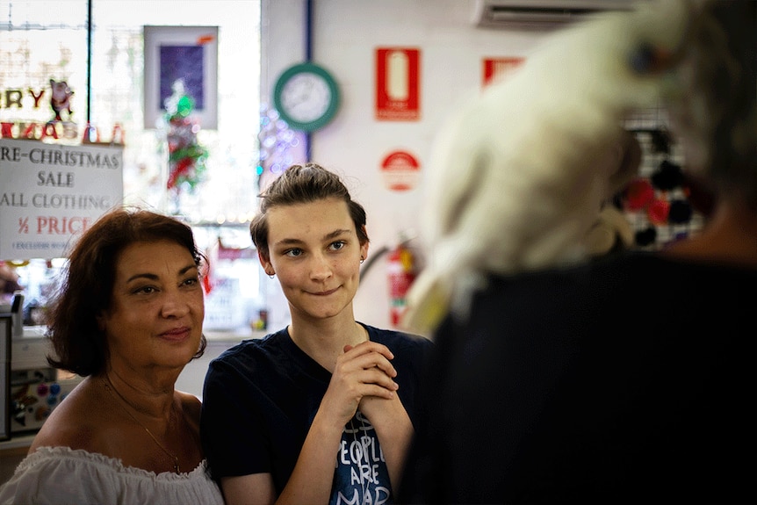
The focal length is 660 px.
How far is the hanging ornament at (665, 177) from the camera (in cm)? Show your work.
Endpoints: (650, 178), (684, 178)
Real size ≈ 7.1 cm
Apparent size = 684 - 650 = 34 px
Depth = focal length × real size / apparent size = 660 × 7.1 / 34 = 137.8 cm
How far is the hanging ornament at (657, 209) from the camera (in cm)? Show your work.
Endpoints: (656, 198), (656, 224)
Real size ≈ 8.2 cm
Apparent size = 224 - 198 = 26 px
Depth = focal length × real size / apparent size = 660 × 8.2 / 26 = 208.2 cm
